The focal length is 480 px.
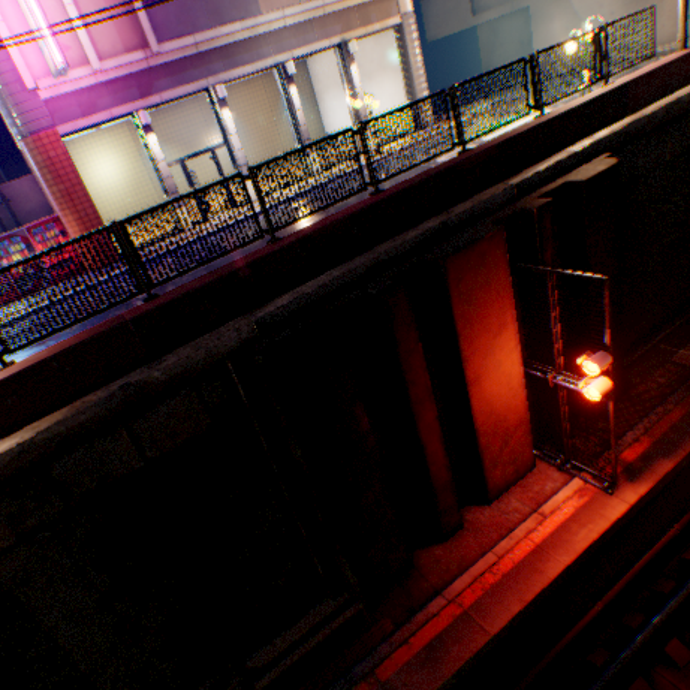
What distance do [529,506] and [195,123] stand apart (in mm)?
21946

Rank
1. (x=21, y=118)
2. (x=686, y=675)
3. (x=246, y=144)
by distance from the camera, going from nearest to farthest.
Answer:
(x=686, y=675) < (x=21, y=118) < (x=246, y=144)

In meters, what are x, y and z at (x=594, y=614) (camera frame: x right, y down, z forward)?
(4.80, 5.24, 10.12)

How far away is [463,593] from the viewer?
9.63 metres

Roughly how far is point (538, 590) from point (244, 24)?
1825cm

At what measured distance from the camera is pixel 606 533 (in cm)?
1029

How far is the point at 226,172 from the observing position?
959 inches

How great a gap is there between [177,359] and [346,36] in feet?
55.2

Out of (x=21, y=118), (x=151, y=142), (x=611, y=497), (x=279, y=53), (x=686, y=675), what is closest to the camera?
(x=686, y=675)

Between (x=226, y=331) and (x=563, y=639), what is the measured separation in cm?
840

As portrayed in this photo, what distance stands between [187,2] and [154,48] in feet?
6.36

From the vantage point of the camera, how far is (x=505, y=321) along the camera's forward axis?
9815 mm

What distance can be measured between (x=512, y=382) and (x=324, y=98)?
2134 centimetres

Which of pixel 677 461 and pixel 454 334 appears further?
pixel 677 461

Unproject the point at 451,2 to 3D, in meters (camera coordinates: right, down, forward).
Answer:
(6.15, -20.40, 28.64)

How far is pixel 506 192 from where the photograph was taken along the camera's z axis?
9.77m

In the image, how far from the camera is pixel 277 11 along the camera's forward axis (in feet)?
53.8

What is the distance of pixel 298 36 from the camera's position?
56.6 ft

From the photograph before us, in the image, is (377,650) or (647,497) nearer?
(377,650)

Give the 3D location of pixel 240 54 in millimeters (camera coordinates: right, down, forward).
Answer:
(-3745, -10264, 16262)

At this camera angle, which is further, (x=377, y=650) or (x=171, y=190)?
(x=171, y=190)

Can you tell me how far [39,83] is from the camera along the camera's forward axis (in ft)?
43.0

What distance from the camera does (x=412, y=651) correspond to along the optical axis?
8926 millimetres
